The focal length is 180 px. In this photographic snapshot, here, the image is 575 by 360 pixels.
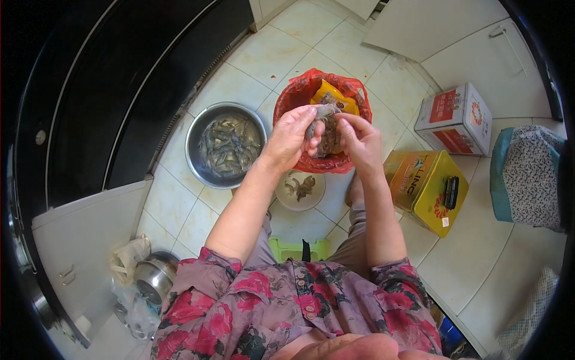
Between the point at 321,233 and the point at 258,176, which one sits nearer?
the point at 258,176

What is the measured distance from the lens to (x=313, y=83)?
46.5 centimetres

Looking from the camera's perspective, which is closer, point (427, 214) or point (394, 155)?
point (427, 214)

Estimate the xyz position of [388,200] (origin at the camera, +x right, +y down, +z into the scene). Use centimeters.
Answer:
(17.6, 2.3, 29.6)

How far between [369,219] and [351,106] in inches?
12.48

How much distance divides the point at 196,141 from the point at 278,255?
23.45 inches

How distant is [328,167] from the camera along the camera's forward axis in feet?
1.587

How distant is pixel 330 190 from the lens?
0.807 metres

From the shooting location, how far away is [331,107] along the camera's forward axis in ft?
0.927

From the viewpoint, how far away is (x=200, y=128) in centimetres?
69.6

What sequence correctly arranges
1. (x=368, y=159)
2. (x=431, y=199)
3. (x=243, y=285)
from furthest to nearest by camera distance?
(x=431, y=199)
(x=368, y=159)
(x=243, y=285)

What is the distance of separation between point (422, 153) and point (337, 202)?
1.406 feet

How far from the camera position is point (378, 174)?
0.287 metres

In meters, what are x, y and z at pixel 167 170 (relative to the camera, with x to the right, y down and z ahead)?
(-0.615, -0.082, 0.777)

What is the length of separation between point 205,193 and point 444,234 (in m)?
1.029

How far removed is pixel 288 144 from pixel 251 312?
25.3 centimetres

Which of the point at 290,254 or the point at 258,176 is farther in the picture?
the point at 290,254

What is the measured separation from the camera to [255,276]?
0.289 meters

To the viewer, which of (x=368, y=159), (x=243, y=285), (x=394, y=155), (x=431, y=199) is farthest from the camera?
(x=394, y=155)

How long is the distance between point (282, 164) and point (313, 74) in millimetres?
337

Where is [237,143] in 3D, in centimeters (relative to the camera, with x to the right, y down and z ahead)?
(-22.4, -18.2, 74.1)

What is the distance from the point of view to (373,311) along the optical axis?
196 millimetres

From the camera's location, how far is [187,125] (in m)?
0.742
